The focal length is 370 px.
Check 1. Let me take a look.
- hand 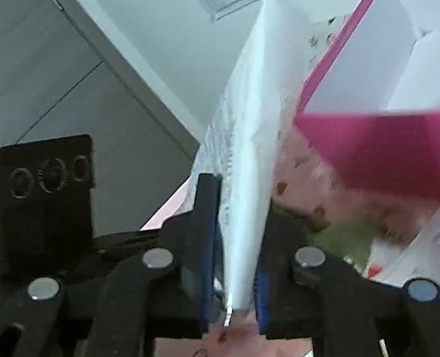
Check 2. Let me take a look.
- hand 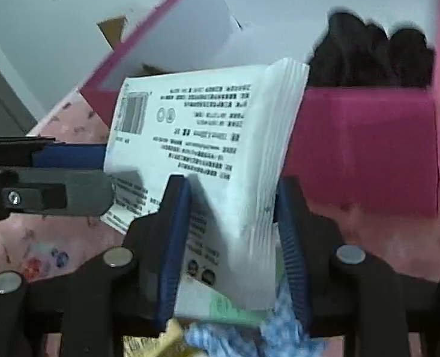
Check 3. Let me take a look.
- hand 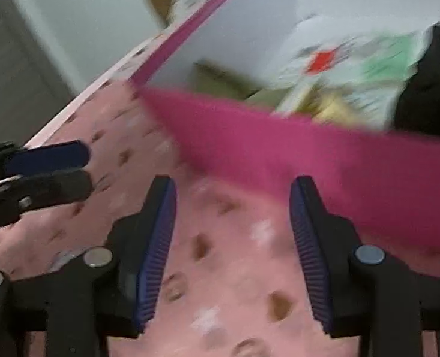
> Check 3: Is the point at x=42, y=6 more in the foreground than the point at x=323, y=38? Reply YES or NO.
NO.
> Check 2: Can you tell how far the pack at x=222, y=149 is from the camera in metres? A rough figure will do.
It's about 0.1 m away.
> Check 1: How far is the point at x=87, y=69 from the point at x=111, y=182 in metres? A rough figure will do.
About 0.5 m.
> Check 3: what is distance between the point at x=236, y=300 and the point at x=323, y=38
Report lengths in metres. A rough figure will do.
Somewhere around 0.3 m.
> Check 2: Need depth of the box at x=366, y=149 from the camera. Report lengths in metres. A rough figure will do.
I'd estimate 0.2 m.
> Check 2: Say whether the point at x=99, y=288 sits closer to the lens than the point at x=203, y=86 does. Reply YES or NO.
YES.
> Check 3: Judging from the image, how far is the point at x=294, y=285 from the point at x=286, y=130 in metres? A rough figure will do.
The distance is about 0.1 m.
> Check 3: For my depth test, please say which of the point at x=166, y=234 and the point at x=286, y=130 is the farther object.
The point at x=286, y=130 is the farther one.
